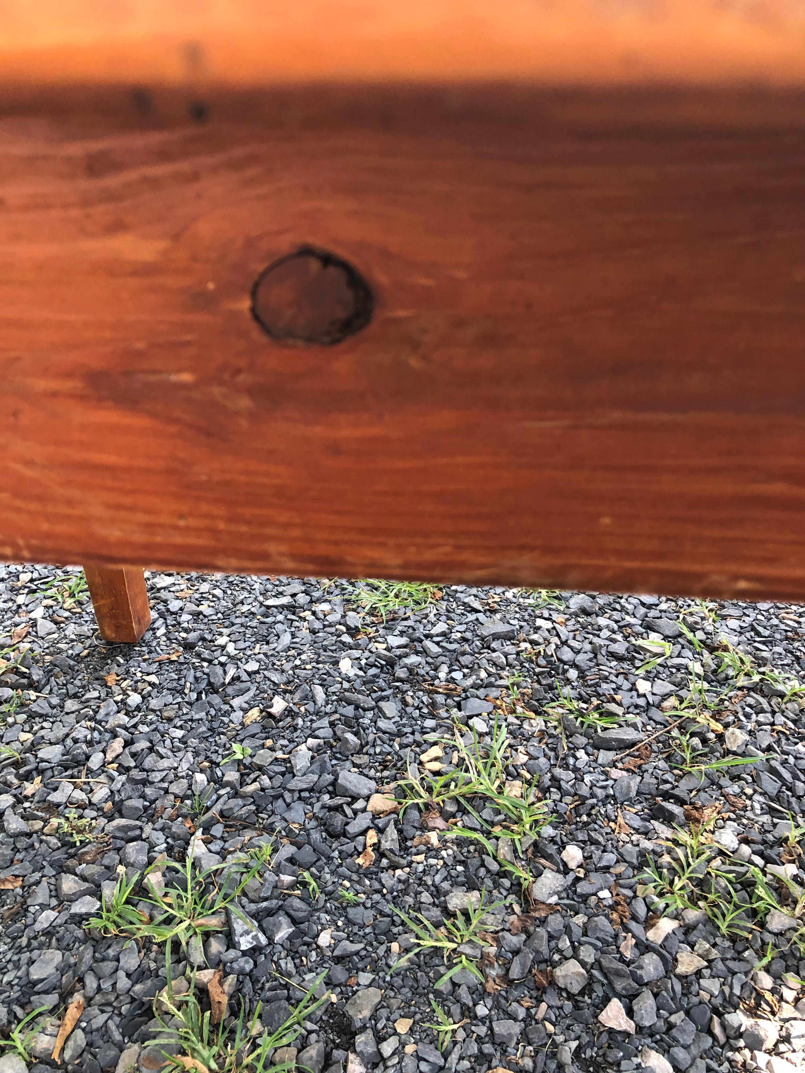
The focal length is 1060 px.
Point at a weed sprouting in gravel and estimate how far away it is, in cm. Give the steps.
Pixel: (176, 903)
Opposite edges: (88, 927), (262, 865)
Span in pixels = sqrt((262 - 88)**2 + (927 - 865)**2) = 185 px
Actual span ~ 17.3 cm
Distance = focal length * actual span / span in pixels = 1060 * 17.3 / 185 = 99.1 cm
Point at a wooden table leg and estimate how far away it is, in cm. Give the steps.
Pixel: (119, 602)
Opposite edges: (106, 566), (133, 643)
Span in pixels = sqrt((133 - 106)**2 + (643 - 566)**2) = 82 px
Actual span ~ 9.7 cm
Distance = focal length * actual span / span in pixels = 1060 * 9.7 / 82 = 125.4 cm
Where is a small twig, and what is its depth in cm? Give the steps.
Pixel: (651, 737)
Opposite edges: (611, 762), (689, 716)
Span in pixels = sqrt((689 - 611)**2 + (762 - 716)**2) = 91 px
Actual span ~ 10.1 cm
Distance = focal length * actual span / span in pixels = 1060 * 10.1 / 91 = 117.6 cm
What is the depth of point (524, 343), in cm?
46.0
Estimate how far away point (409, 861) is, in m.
1.047
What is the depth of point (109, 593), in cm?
125.1
